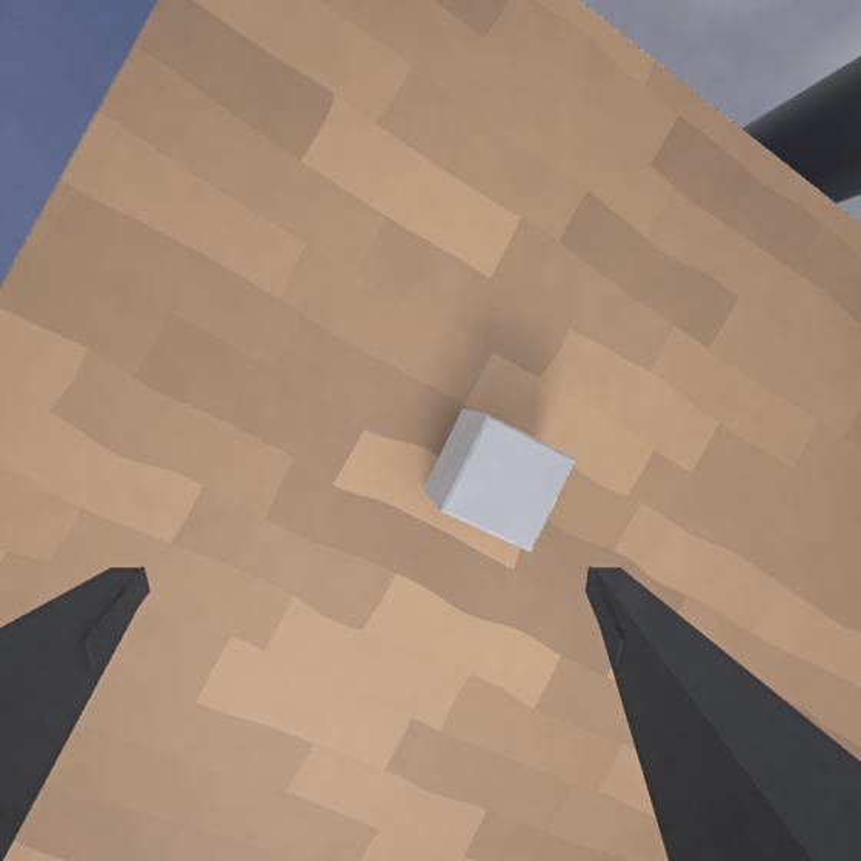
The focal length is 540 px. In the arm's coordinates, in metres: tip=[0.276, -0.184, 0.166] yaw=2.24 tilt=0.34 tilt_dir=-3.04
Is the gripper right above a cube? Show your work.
Cube: pixel (497, 478)
Going straight down, the gripper lands at: (344, 457)
Error right in the image ≈ 0.061 m
Error up in the image ≈ -0.005 m
Image right, in the arm's axes = (cos(yaw), sin(yaw)) = (cos(2.24), sin(2.24)) = (-0.620, 0.784)
Image up, in the arm's axes = (-sin(yaw), cos(yaw)) = (-0.784, -0.620)
Move = error right * image right + error up * image up = 0.061 * (-0.620, 0.784) + (-0.005) * (-0.784, -0.620) = (-0.034, 0.051) m
New position = tip + move = (0.276, -0.184) + (-0.034, 0.051) = (0.242, -0.133) m
Distance to move = sqrt((-0.034)^2 + 0.051^2) = 0.061 m
Lined up (within 0.02 m)? 0.061 >= 0.02, so no
